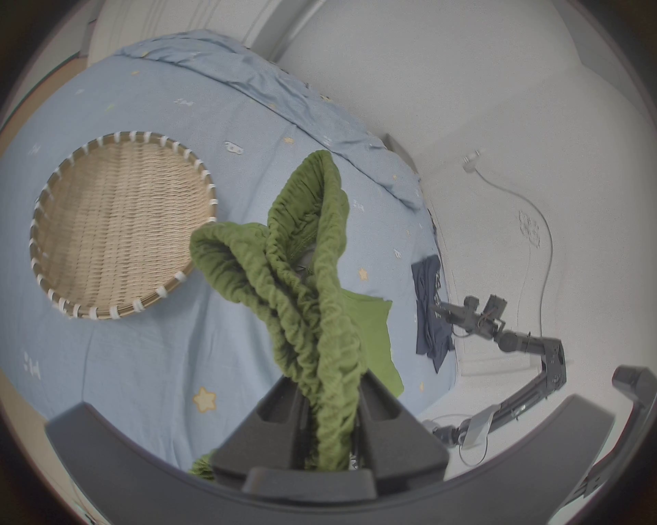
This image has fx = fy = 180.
What depth does the camera see point (178, 332) at in cm? Just the number.
Answer:
18.8
Looking at this photo, what's the depth of point (237, 204) in cm? Just the number.
Answer:
30.6
How much farther from the viewer is point (466, 231) than point (251, 387) in cm? Just the number.
Answer:
68.4
